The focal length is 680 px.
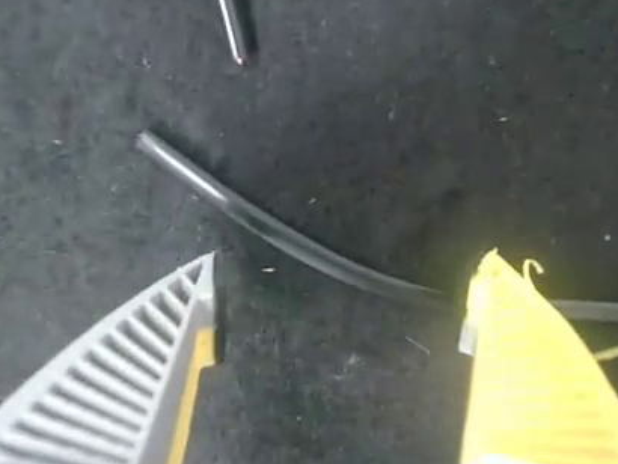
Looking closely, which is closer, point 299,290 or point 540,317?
point 540,317

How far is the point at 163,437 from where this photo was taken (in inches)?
3.53

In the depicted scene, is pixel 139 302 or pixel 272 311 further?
pixel 272 311

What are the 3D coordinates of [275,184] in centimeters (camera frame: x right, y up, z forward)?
(-0.6, 0.9, 12.6)

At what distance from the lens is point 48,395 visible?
0.088m

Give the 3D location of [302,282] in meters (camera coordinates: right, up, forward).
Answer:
(-0.001, -0.010, 0.132)

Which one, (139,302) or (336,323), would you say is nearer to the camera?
(139,302)

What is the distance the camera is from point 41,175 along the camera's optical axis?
124 mm

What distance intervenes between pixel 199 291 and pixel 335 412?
0.048 m

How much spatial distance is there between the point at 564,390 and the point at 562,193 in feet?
0.166

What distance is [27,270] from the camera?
0.423ft

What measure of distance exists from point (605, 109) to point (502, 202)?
0.025 m

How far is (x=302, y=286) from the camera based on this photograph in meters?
0.132

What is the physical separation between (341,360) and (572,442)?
6.0cm

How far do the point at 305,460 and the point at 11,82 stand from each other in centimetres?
9.2

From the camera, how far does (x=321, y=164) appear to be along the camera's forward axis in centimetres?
12.5

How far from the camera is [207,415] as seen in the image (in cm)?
13.9

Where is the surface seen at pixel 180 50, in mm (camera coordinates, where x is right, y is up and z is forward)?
(-23, 32, 118)

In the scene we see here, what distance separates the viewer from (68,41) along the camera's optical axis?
117 mm

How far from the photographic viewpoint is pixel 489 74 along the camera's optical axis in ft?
0.401
